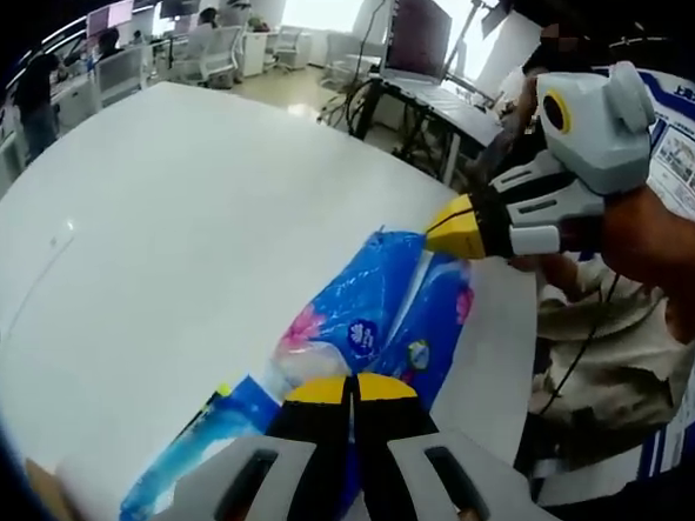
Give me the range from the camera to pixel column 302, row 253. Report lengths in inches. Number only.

9.3

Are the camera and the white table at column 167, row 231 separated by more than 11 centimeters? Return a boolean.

True

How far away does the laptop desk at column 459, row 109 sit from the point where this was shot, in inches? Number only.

16.9

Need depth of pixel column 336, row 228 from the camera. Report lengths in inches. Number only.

10.5

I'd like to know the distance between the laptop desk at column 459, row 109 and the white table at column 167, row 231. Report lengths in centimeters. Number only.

56.8

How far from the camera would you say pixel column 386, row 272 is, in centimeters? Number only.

13.9

